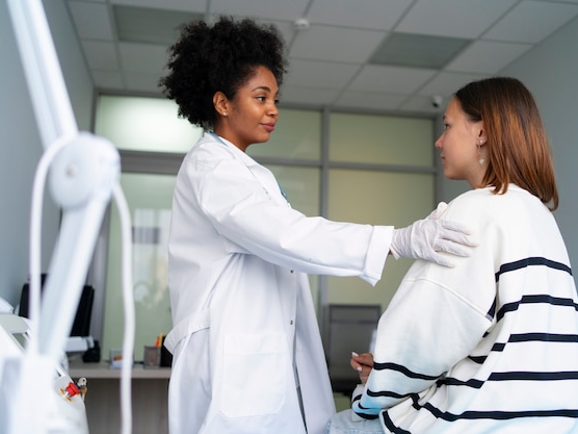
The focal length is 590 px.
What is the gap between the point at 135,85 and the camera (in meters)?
4.96

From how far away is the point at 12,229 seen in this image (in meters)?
2.74

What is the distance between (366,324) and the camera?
4.92 metres

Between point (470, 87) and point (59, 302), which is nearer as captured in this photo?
point (59, 302)

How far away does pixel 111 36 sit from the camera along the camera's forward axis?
4061 mm

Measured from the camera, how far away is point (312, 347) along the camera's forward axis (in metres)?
1.49

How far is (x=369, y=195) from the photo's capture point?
534cm

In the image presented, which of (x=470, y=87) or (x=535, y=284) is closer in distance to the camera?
(x=535, y=284)

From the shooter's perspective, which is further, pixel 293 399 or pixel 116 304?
pixel 116 304

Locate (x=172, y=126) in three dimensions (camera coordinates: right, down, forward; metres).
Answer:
(-1.00, -0.78, 5.08)

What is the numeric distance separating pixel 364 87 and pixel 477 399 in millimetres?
4156

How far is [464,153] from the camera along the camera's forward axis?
1284 millimetres

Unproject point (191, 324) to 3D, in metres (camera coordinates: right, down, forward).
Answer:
(-0.22, 0.25, 1.36)

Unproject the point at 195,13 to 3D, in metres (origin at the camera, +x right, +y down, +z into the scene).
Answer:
(-0.59, -1.29, 3.72)

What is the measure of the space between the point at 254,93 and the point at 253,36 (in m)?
0.23

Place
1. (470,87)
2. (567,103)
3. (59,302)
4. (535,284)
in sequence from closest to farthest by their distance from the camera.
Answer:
(59,302) → (535,284) → (470,87) → (567,103)

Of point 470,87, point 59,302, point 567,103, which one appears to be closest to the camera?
point 59,302

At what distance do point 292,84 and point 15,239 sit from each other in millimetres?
2702

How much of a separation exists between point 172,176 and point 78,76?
1.19 m

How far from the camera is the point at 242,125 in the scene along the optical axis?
1.63m

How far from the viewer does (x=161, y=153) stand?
196 inches

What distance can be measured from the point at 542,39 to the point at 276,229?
338 centimetres

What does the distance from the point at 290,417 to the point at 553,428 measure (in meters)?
0.58
